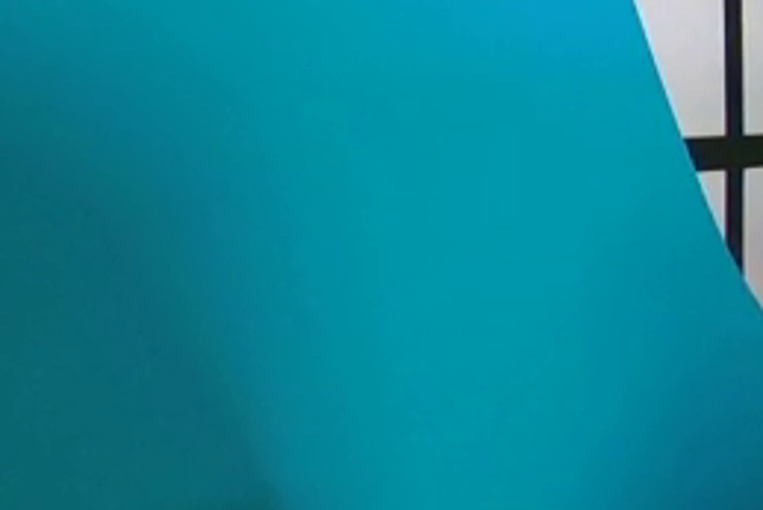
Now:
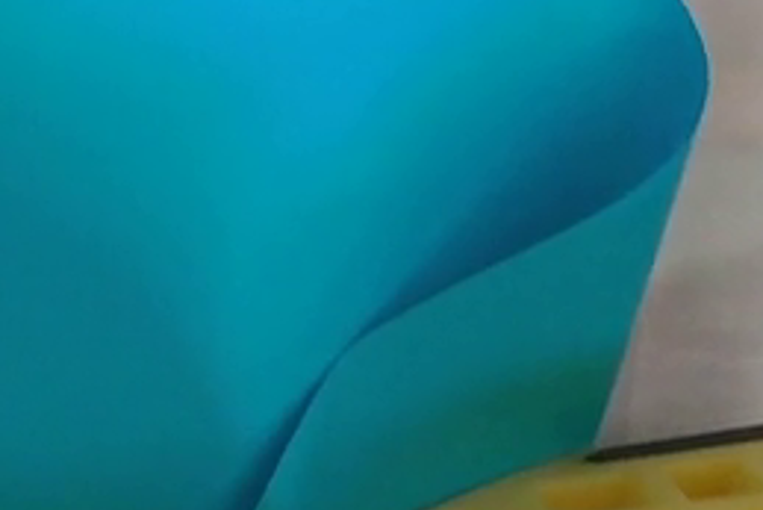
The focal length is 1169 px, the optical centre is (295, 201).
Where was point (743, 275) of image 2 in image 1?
out of view
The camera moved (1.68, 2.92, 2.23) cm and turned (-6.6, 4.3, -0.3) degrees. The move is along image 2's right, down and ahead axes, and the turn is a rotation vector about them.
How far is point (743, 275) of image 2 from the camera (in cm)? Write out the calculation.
In image 1: out of view, so can't triangulate
Depth by eye ≈ 16.1 cm
